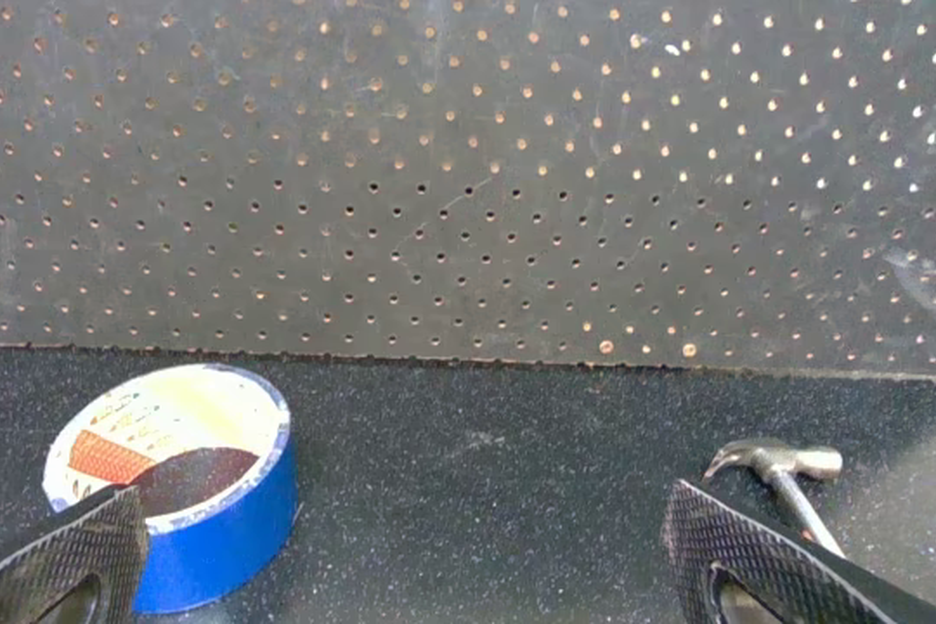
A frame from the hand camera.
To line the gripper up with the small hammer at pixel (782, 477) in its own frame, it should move 17 centimeters to the right and 12 centimeters down.
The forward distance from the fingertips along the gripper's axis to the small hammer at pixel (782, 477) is 13 centimeters.
